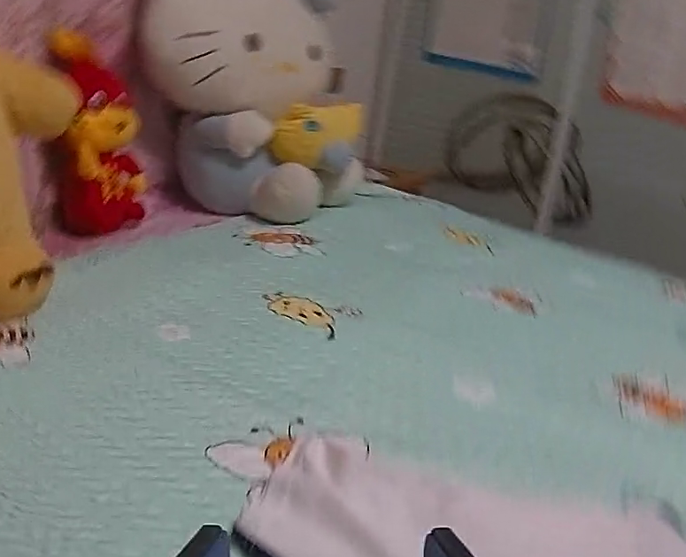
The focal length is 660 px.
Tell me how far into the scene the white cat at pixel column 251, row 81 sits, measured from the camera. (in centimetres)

Approximately 119.7 centimetres.

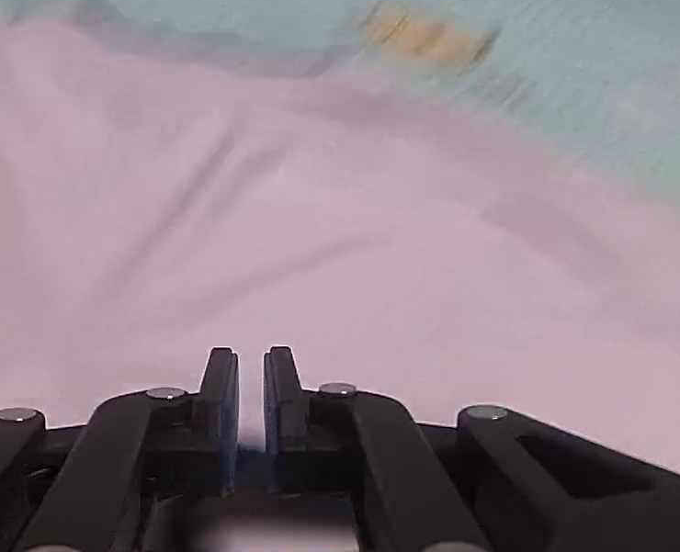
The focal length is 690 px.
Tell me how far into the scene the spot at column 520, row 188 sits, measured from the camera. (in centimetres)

Approximately 34.9 centimetres.

